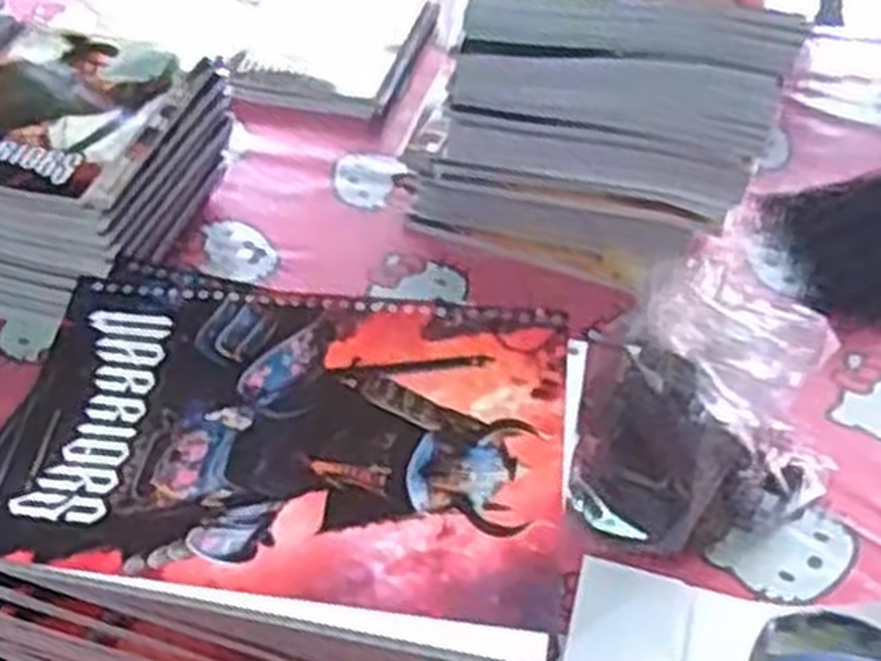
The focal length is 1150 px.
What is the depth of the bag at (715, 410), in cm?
62.2
